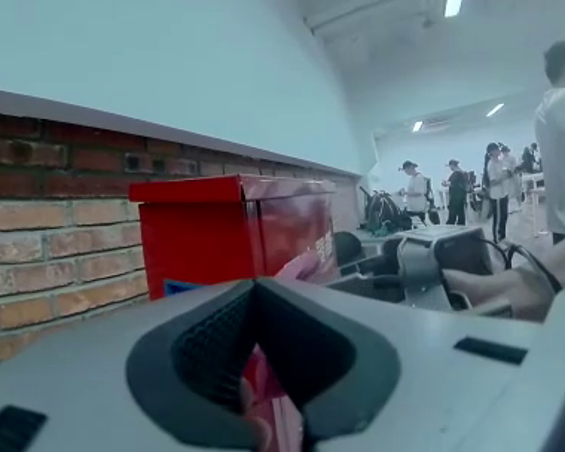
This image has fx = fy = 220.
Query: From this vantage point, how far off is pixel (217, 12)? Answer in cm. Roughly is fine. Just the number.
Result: 49
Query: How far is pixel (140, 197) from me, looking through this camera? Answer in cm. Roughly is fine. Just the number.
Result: 24
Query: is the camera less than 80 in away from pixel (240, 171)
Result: yes
